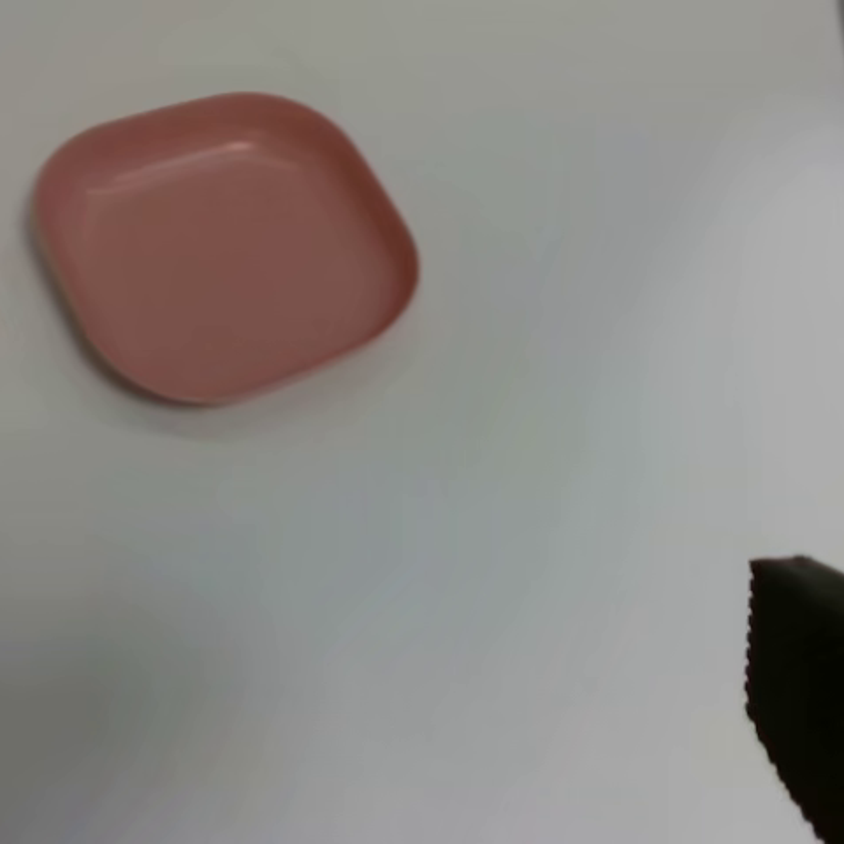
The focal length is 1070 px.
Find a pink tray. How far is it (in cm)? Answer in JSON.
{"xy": [220, 247], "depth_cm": 44.4}
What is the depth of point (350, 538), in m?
0.39
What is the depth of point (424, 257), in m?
0.46
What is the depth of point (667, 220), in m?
0.48
